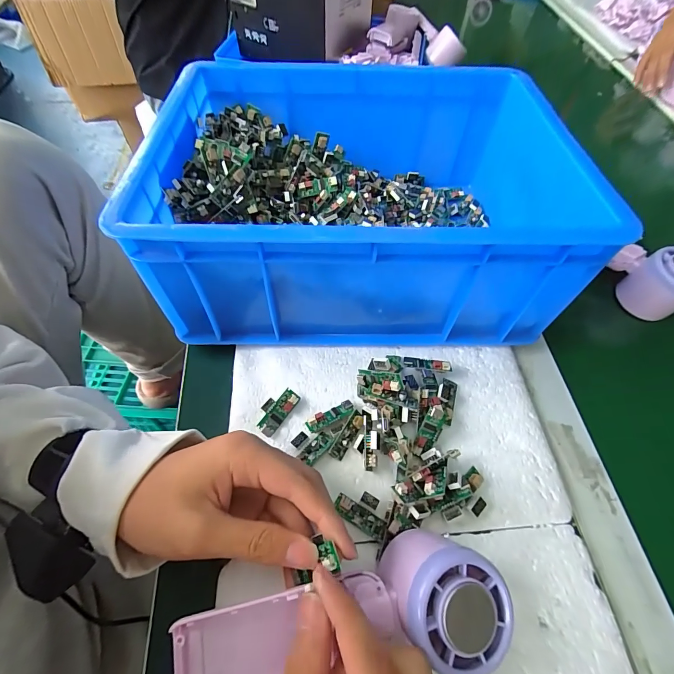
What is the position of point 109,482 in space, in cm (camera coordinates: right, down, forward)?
(-12.8, 8.2, 19.7)

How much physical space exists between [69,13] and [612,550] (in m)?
1.491

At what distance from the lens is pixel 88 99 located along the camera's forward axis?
1.078m

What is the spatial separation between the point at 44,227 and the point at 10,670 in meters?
0.318

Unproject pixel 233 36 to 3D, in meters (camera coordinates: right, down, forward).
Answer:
(-0.166, -0.485, 0.567)

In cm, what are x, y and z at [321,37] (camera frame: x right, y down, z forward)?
(-2.5, -48.3, 56.7)

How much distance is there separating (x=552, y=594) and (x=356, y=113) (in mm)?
459

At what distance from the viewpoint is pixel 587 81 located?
3.406 feet

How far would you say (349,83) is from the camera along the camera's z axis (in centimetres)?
36.0

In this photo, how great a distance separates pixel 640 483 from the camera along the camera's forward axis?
0.695m

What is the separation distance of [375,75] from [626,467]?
0.848 meters

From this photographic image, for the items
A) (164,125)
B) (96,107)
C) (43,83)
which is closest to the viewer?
(164,125)

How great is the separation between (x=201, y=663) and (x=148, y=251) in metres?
0.232

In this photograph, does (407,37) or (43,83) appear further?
(43,83)

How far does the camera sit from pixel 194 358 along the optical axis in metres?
0.313

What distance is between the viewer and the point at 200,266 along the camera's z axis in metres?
0.237

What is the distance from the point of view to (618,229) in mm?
224

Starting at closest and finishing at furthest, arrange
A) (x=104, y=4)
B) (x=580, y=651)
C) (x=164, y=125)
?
(x=580, y=651)
(x=164, y=125)
(x=104, y=4)

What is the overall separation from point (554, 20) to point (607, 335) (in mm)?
860

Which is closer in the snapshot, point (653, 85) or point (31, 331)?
point (31, 331)

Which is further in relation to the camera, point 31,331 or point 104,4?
point 104,4

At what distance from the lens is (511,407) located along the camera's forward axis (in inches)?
11.49

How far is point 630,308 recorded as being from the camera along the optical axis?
0.365 meters
